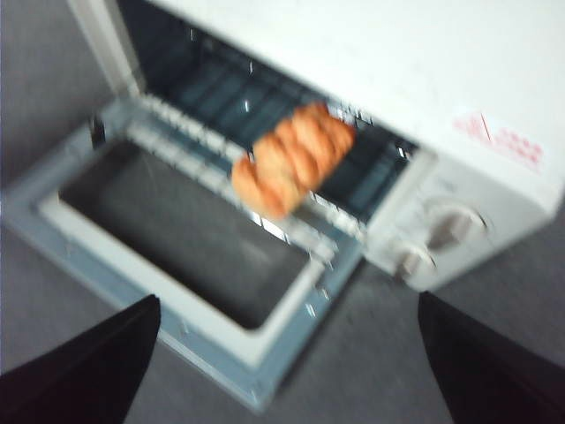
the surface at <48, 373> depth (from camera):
78 mm
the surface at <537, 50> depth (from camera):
238 mm
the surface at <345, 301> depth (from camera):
376 mm
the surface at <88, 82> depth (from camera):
466 mm
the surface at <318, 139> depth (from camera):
300 mm
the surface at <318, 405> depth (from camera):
337 mm
